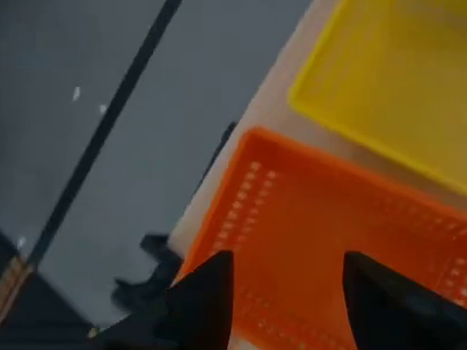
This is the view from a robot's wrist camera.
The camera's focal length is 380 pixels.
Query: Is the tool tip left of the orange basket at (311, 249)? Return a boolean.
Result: True
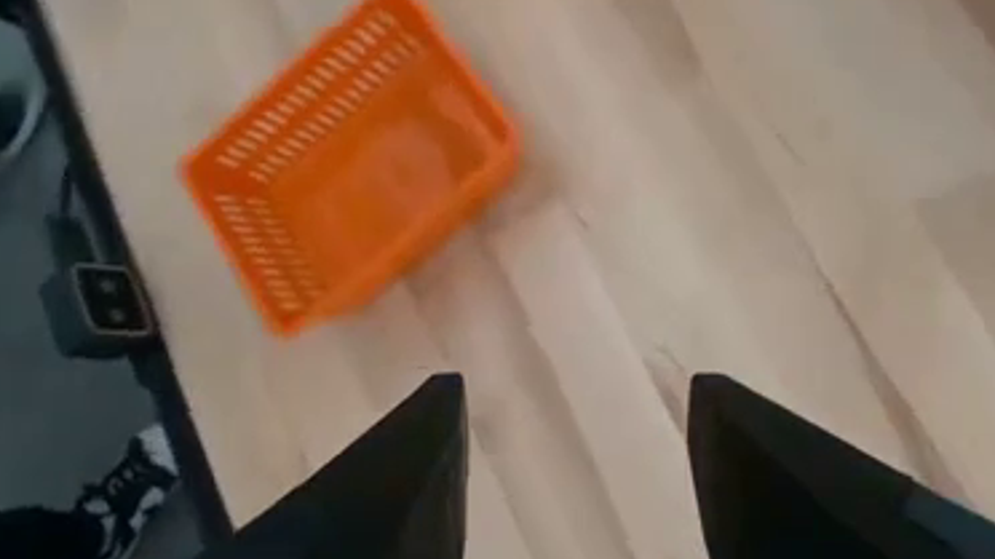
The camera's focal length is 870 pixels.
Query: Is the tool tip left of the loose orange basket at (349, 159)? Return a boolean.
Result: False
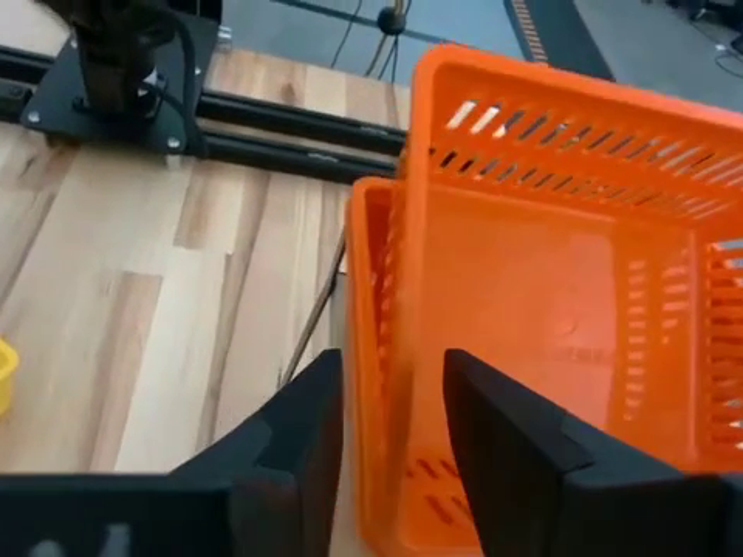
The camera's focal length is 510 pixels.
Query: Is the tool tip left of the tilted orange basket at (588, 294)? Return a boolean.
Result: True
